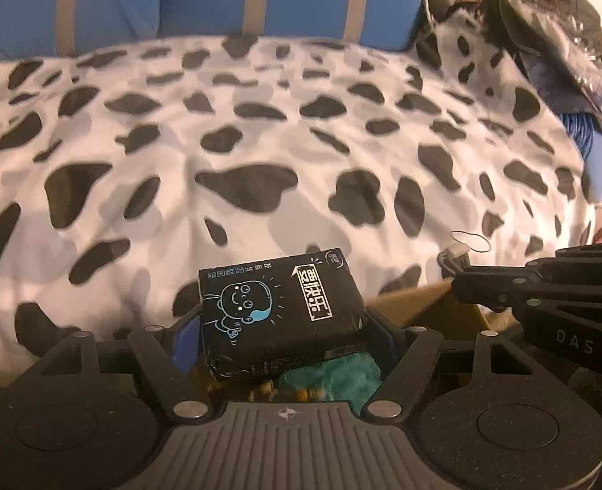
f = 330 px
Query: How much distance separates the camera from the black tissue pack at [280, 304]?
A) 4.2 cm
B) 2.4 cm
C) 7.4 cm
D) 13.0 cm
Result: D)
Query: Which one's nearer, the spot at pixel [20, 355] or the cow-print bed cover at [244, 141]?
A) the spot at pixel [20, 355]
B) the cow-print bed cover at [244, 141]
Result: A)
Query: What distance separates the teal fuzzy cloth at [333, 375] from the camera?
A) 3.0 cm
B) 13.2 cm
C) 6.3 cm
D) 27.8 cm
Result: D)
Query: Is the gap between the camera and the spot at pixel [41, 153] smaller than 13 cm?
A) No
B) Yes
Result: A)
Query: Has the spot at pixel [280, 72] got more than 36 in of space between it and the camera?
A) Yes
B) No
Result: B)
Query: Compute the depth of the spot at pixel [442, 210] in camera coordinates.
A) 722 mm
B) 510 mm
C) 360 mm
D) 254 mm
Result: C)
